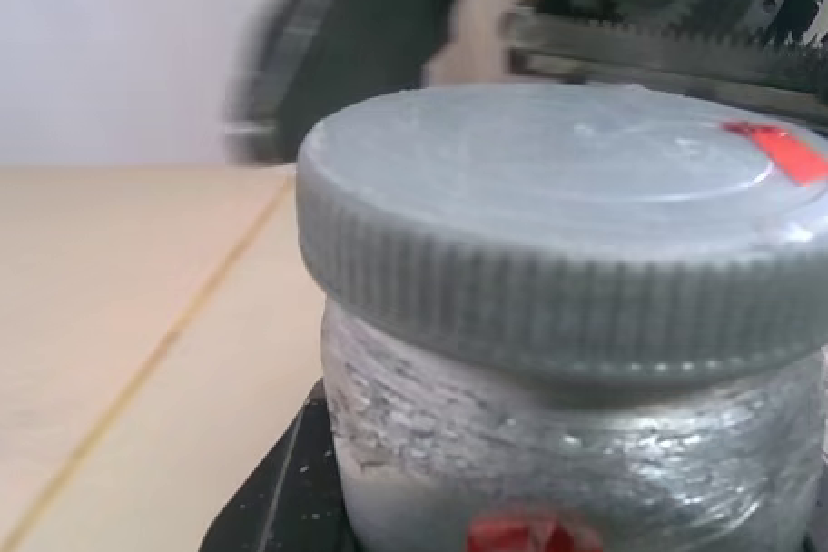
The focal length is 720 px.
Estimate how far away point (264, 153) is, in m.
0.081
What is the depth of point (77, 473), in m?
0.318
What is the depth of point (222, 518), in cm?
6.6
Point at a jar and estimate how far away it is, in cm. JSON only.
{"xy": [589, 285], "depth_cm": 4.9}
